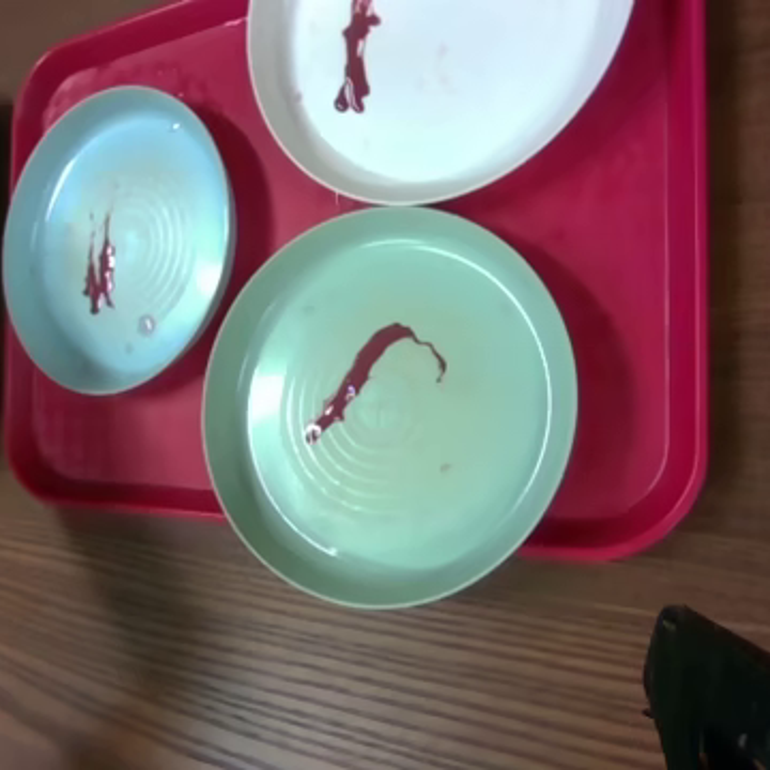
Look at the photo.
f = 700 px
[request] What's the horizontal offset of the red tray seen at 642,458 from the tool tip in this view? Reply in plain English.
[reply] The lateral move that lines the hand up with the red tray seen at 642,458 is 13.7 cm to the right.
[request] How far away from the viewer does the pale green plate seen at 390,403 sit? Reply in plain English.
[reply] The pale green plate seen at 390,403 sits 33.3 cm from the camera.
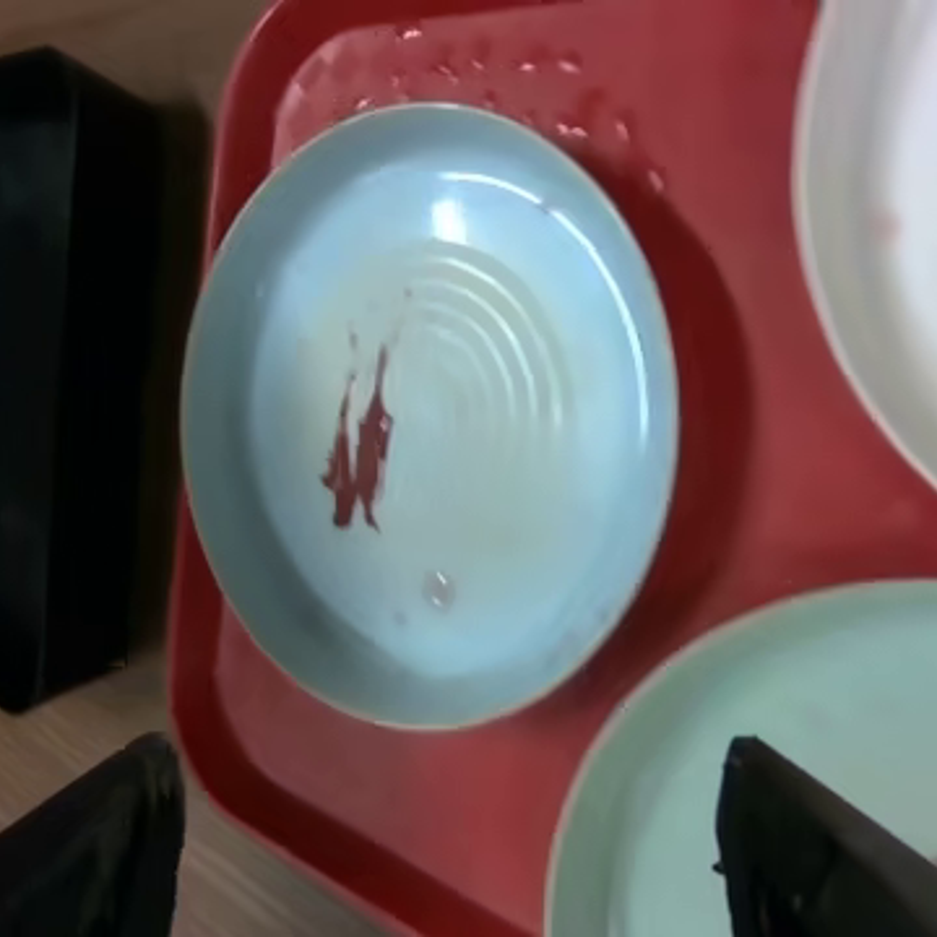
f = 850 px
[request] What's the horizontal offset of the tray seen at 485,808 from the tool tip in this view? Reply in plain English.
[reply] The lateral move that lines the hand up with the tray seen at 485,808 is 1.0 cm to the right.
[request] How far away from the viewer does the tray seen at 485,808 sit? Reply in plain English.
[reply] The tray seen at 485,808 sits 26.3 cm from the camera.
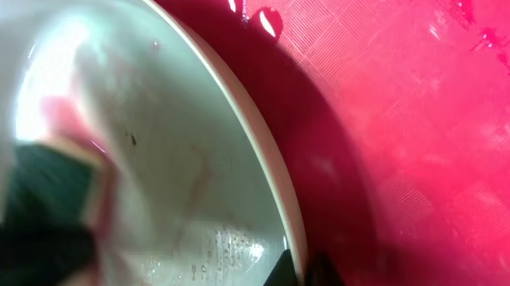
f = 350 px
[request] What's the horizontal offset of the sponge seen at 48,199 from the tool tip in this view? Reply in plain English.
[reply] The lateral move that lines the hand up with the sponge seen at 48,199 is 10.2 cm to the left.
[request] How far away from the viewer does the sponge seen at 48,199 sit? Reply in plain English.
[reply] The sponge seen at 48,199 sits 13.6 cm from the camera.
